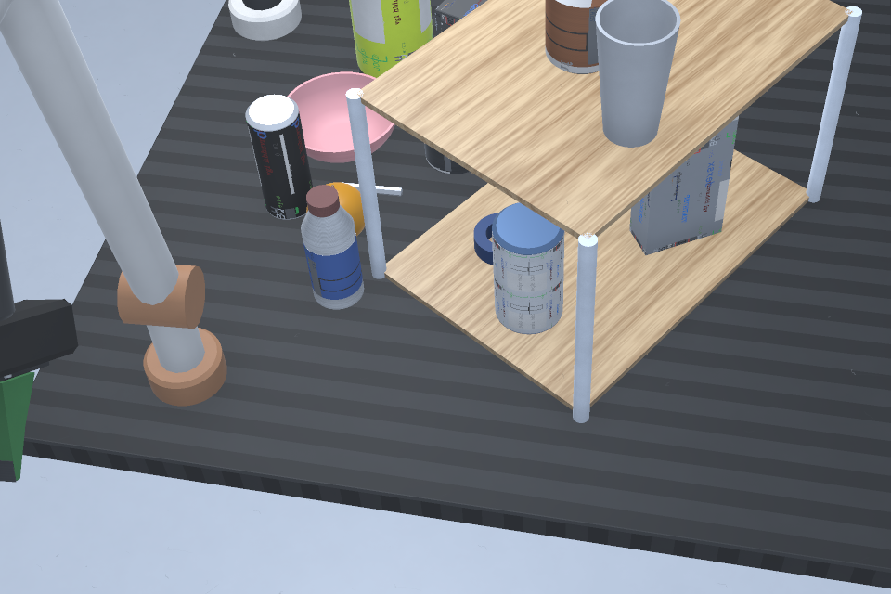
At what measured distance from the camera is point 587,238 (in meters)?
1.04

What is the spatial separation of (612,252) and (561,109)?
242 mm

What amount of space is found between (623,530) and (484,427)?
16.1 centimetres

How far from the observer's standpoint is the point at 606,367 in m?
1.25

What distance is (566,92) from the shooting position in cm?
115.2

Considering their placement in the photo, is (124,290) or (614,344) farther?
(614,344)

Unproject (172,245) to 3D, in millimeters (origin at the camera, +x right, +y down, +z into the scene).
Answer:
(-286, -54, 1389)

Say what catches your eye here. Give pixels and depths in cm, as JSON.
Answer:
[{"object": "can", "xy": [279, 155], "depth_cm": 132.9}]

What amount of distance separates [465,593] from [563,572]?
164 mm

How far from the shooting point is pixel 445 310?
1302 millimetres

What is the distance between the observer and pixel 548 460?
3.906ft

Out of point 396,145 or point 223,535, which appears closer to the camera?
point 396,145

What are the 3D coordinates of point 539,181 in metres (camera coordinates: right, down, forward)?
(0.077, -0.094, 1.083)

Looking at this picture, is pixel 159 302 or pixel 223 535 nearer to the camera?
pixel 159 302

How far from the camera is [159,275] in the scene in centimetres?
112.6

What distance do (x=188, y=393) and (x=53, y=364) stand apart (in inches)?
6.19

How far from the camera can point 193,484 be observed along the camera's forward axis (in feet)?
7.59

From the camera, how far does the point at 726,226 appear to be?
135.4 cm
